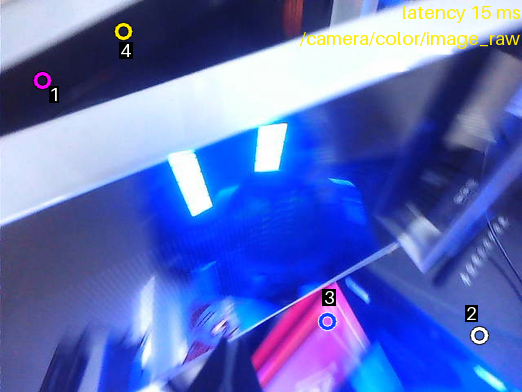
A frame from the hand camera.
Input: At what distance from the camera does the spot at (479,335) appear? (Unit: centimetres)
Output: 58.0 centimetres
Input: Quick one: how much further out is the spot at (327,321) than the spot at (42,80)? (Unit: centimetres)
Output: 42.7 centimetres
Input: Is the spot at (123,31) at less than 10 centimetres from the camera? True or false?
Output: false
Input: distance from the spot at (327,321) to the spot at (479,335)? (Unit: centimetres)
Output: 23.9 centimetres
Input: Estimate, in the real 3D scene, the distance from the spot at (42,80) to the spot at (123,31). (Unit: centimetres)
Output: 4.2 centimetres
